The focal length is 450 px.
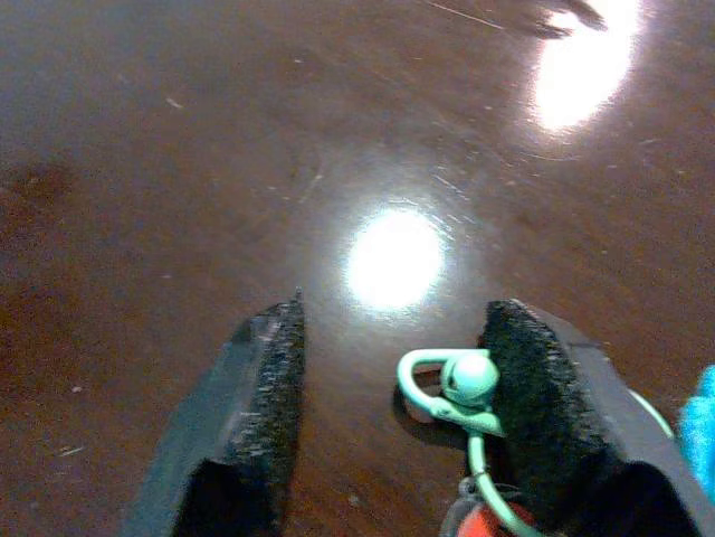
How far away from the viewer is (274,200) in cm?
13.7

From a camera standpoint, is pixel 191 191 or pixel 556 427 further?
pixel 191 191

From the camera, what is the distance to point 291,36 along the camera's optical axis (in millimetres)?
180

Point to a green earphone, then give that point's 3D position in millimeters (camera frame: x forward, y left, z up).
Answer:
(458, 386), at (96, -21, -26)

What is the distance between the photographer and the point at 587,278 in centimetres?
12.6

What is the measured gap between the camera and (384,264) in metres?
0.127

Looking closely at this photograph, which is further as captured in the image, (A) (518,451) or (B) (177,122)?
(B) (177,122)

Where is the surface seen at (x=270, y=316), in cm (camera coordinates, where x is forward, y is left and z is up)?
(9.5, 1.8, -1.1)

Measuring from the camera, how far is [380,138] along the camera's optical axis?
152 millimetres

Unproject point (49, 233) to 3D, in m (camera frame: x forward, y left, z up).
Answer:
(0.130, 0.089, 0.009)

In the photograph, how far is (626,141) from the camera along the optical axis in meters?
0.154

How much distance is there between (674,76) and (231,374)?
19.4 centimetres

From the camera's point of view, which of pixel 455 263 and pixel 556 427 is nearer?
pixel 556 427

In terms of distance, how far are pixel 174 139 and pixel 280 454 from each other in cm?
11.1

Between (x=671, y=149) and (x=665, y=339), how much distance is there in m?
0.074

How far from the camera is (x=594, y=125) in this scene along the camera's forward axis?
0.158 meters

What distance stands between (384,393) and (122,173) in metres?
0.105

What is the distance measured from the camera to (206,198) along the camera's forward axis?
5.41 inches
